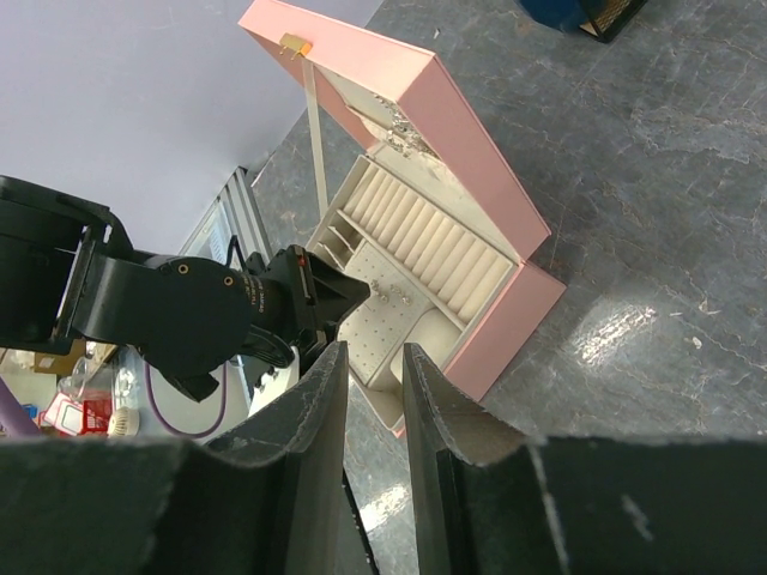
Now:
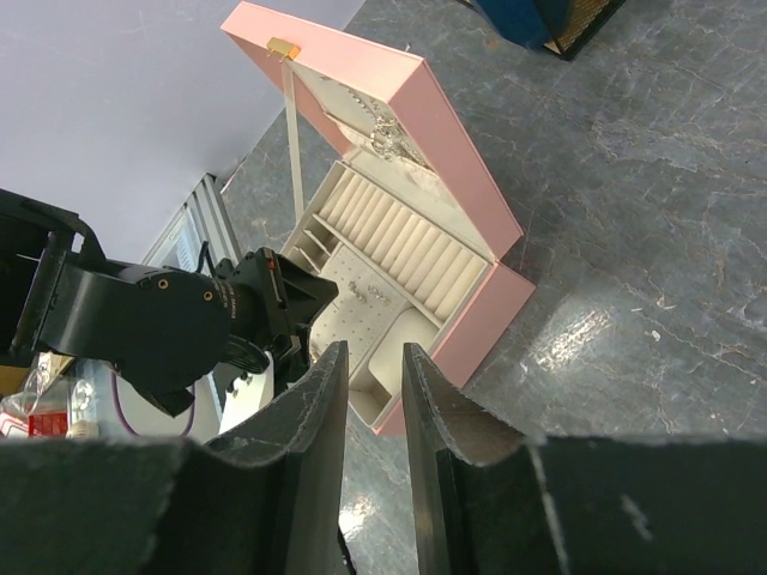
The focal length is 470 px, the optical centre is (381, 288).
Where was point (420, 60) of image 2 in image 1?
[431, 55]
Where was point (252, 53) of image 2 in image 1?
[270, 49]
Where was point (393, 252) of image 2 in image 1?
[417, 250]
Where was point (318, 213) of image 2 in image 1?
[342, 209]
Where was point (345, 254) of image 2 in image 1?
[369, 251]
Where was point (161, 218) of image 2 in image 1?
[195, 211]
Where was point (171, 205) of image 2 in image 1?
[205, 198]
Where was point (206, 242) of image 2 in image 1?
[236, 235]
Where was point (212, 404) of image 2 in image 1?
[243, 399]
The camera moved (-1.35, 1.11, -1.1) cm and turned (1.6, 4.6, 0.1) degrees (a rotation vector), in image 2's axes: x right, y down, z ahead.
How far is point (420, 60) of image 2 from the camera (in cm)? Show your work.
Match in image 1: (431, 55)
Lens distortion: small
Without the rotation = (431, 55) rotated by (-1.6, -4.6, -0.1) degrees = (392, 72)
Parallax in x = 392 - 420 = -28 px
Pixels from centre = 392 - 381 = 11 px
Depth = (focal length * move right - pixels from centre * move ahead) / parallax = (470 * (-1.35) - 11 * (-1.1)) / (-28) = (-634.5 - (-12.1)) / (-28) = -622.4 / (-28) = 22.2 cm
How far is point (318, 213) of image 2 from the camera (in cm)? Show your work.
Match in image 1: (342, 209)
Lens distortion: small
Without the rotation = (342, 209) rotated by (-1.6, -4.6, -0.1) degrees = (304, 222)
Parallax in x = 304 - 318 = -14 px
Pixels from centre = 304 - 381 = -77 px
Depth = (focal length * move right - pixels from centre * move ahead) / parallax = (470 * (-1.35) - (-77) * (-1.1)) / (-14) = (-634.5 - 84.7) / (-14) = -719.2 / (-14) = 51.4 cm
